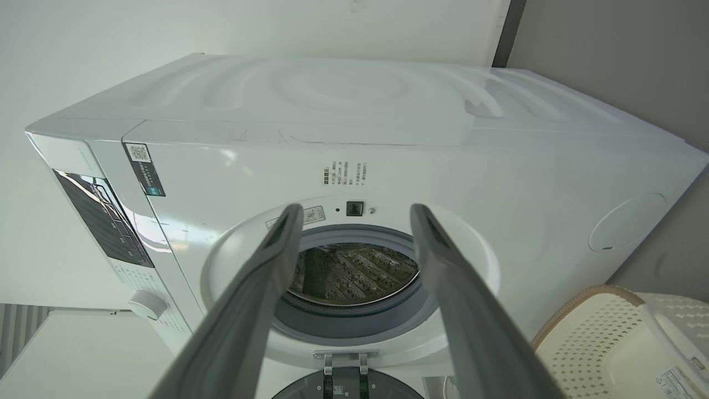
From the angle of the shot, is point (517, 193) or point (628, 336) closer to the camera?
point (517, 193)

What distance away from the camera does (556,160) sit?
310 mm

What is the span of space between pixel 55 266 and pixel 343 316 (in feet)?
4.725

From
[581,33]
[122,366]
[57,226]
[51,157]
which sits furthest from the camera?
[122,366]

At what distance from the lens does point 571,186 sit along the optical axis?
0.333 metres

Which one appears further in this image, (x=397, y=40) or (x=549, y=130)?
(x=397, y=40)

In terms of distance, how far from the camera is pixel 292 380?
0.636 metres

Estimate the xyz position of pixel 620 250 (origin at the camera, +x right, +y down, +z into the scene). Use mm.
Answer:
(425, 87, 413)

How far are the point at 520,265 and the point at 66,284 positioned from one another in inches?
73.49

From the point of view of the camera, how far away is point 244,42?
74.5 cm

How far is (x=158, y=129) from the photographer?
0.955 feet

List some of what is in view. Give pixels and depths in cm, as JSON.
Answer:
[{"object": "basket", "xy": [597, 333], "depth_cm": 44.3}]

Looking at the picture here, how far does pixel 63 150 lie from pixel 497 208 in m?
0.507

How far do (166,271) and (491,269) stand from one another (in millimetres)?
499

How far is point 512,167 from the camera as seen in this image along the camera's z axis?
1.020 ft

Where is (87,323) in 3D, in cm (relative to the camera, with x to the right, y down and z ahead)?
(-136.9, 66.4, 134.3)

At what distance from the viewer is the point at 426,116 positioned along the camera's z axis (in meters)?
0.364

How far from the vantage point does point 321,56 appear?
2.570 ft
